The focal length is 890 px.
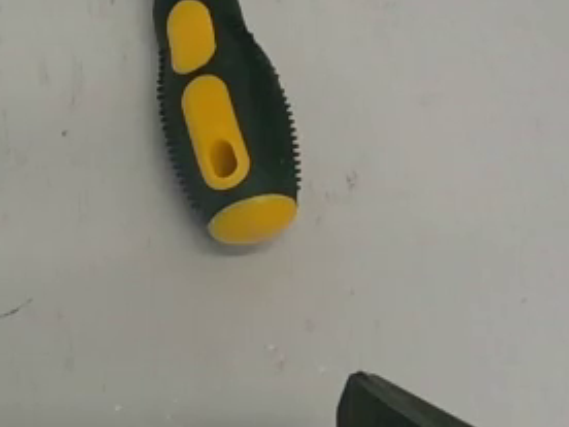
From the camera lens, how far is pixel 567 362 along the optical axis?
23.2 cm

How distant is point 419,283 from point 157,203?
0.07 metres

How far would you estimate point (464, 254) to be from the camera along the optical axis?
0.784ft

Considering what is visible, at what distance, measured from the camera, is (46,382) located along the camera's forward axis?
200 millimetres

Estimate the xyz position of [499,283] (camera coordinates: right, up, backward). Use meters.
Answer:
(0.052, -0.018, -0.237)

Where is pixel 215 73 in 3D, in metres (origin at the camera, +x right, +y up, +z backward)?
(-0.017, 0.033, -0.213)

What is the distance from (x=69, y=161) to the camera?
0.23 meters

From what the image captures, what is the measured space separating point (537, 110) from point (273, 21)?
2.95 inches

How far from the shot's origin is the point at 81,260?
8.47 inches

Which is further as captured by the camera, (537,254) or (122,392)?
(537,254)

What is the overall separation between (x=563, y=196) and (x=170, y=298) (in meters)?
0.11

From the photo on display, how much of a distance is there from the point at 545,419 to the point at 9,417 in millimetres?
127

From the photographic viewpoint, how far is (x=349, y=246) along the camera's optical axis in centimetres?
23.3

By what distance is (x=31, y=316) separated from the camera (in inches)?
8.12

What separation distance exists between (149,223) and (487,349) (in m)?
0.09

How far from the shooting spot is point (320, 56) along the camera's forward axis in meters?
0.26

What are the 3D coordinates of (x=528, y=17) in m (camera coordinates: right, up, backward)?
(0.066, 0.054, -0.276)

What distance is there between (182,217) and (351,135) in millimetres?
52

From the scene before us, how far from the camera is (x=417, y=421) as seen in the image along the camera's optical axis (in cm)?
12.2
